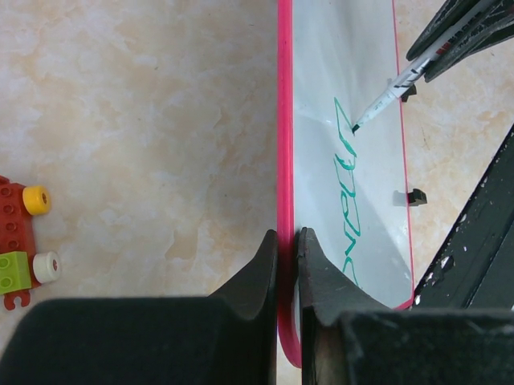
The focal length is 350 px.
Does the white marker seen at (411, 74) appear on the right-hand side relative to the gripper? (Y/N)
Y
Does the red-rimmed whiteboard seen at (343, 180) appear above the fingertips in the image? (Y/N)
Y.
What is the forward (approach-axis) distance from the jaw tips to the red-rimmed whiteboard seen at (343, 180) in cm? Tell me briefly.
5.8 centimetres along the approach axis.
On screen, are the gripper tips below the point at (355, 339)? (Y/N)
N.
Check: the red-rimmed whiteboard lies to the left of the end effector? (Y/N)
N
